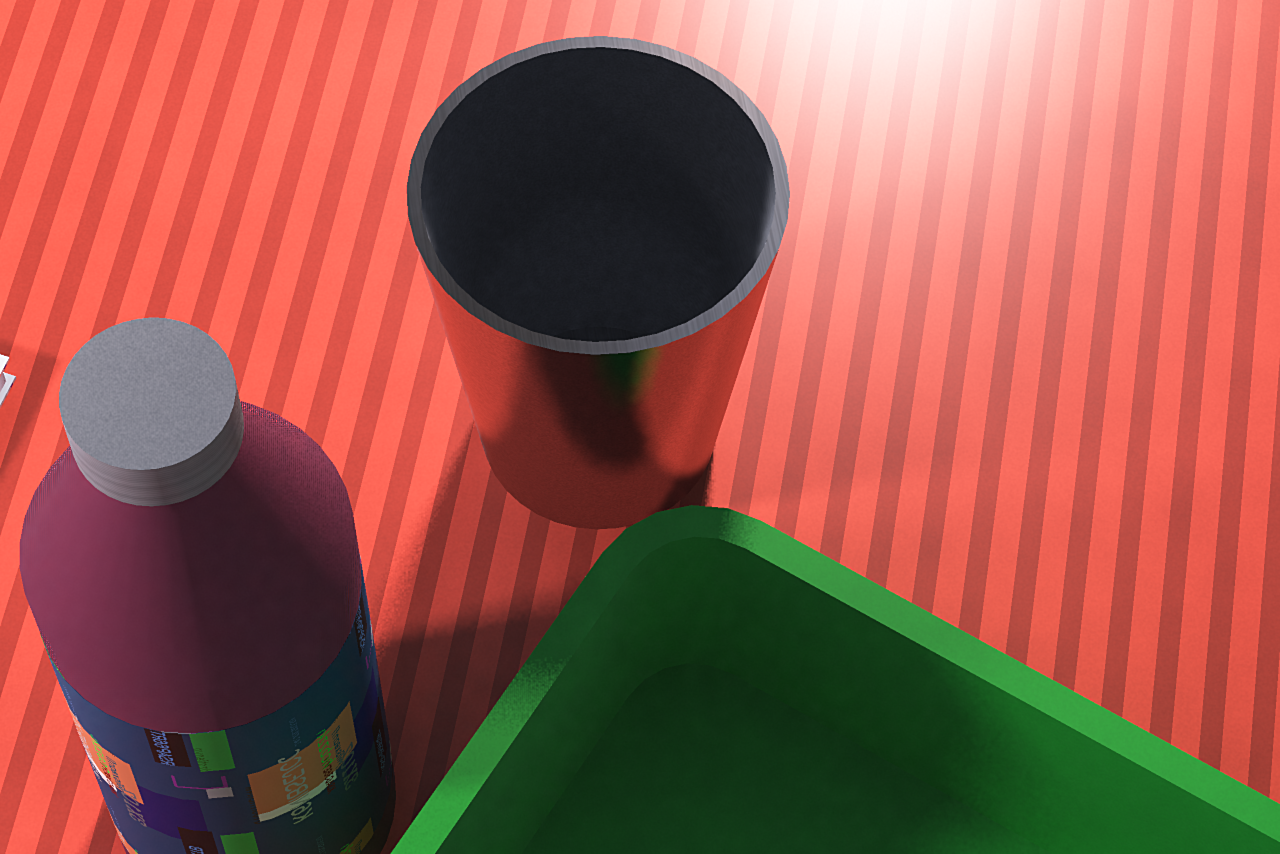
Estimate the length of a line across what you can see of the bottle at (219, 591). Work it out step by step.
Physical span ≈ 6.1 cm
Endpoints: (36, 621), (362, 569)
Span in pixels = √((362 - 36)² + (621 - 569)²) = 330 px
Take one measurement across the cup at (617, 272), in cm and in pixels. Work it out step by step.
Physical span ≈ 7.7 cm
Endpoints: (444, 331), (787, 216)
Span in pixels = √((787 - 444)² + (331 - 216)²) = 362 px
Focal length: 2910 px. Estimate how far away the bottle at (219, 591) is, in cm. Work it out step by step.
Depth = focal length × physical span / span in pixels = 2910 × 6.1 / 330 = 53.8 cm
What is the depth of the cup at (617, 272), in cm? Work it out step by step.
Depth = focal length × physical span / span in pixels = 2910 × 7.7 / 362 = 61.9 cm
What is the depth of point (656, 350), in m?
0.596
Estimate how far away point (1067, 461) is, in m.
0.697
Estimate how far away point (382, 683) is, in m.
0.667
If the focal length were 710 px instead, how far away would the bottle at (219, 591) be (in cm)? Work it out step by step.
Depth = focal length × physical span / span in pixels = 710 × 6.1 / 330 = 13.1 cm
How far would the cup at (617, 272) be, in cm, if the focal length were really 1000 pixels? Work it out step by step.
Depth = focal length × physical span / span in pixels = 1000 × 7.7 / 362 = 21.3 cm
